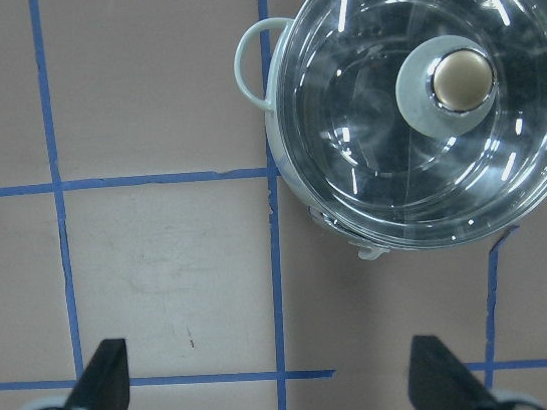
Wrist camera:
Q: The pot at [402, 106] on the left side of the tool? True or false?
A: False.
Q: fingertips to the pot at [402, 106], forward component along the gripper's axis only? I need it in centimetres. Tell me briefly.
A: Roughly 20.1 centimetres ahead of the tips.
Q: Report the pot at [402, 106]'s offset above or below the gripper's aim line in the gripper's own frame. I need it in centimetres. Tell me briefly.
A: Moving 9.2 centimetres up aligns it.
